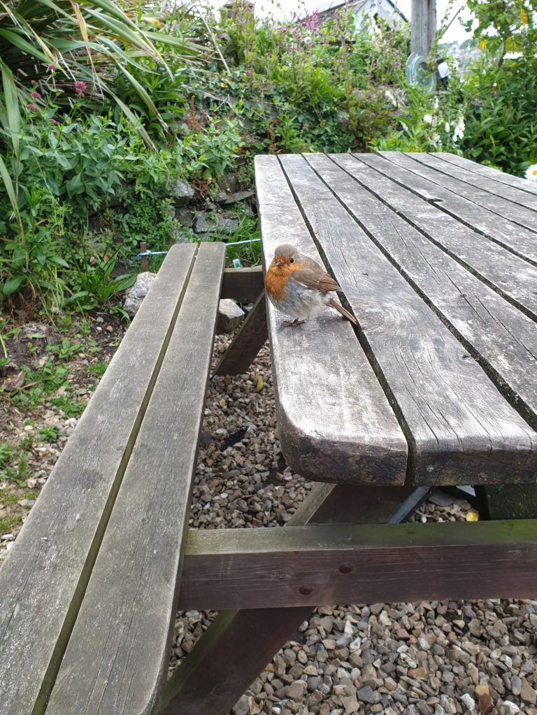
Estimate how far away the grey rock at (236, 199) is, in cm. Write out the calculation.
Endpoints: (214, 198), (254, 195)
Real size ≈ 35.8 cm
Size in the image = √((254 − 214)² + (198 − 195)²) = 40 px
Focal length ≈ 580 px
Depth = focal length × real size / size in the image = 580 × 35.8 / 40 = 519.1 cm
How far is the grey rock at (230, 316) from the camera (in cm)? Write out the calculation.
Endpoints: (229, 299), (229, 333)
Real size ≈ 23.8 cm
Size in the image = 333 − 299 = 34 px
Depth = focal length × real size / size in the image = 580 × 23.8 / 34 = 406.0 cm
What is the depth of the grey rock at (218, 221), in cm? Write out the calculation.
Endpoints: (193, 222), (238, 223)
Real size ≈ 39.8 cm
Size in the image = √((238 − 193)² + (223 − 222)²) = 45 px
Depth = focal length × real size / size in the image = 580 × 39.8 / 45 = 513.0 cm
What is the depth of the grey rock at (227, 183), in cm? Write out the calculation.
Endpoints: (217, 183), (239, 183)
Real size ≈ 19.8 cm
Size in the image = 239 − 217 = 22 px
Depth = focal length × real size / size in the image = 580 × 19.8 / 22 = 522.0 cm
